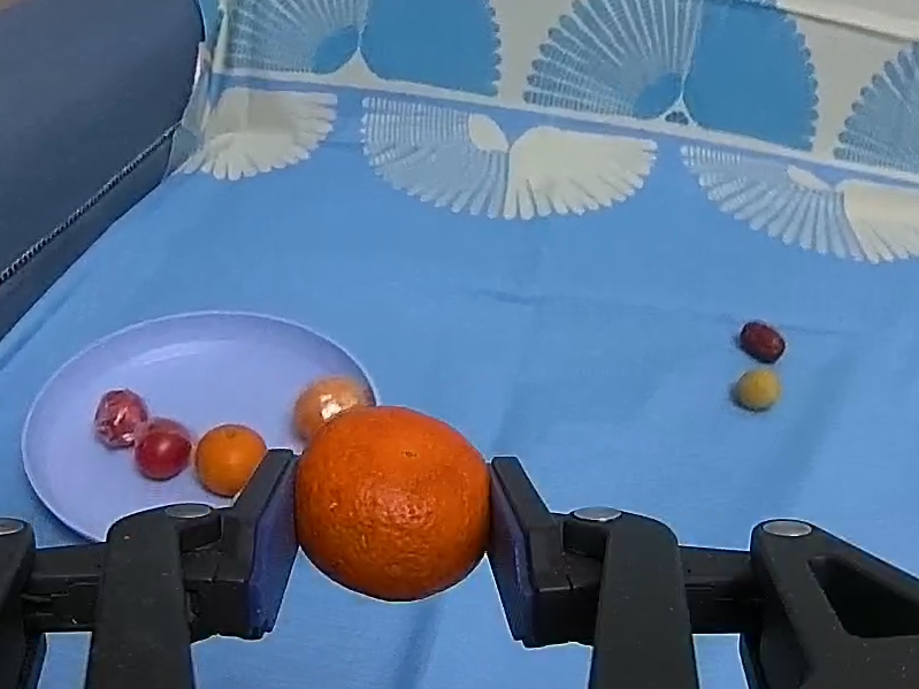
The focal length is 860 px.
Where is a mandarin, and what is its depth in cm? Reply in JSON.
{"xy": [393, 500], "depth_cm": 12.6}
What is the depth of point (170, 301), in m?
0.595
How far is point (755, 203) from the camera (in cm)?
70.0
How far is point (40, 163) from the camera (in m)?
0.589
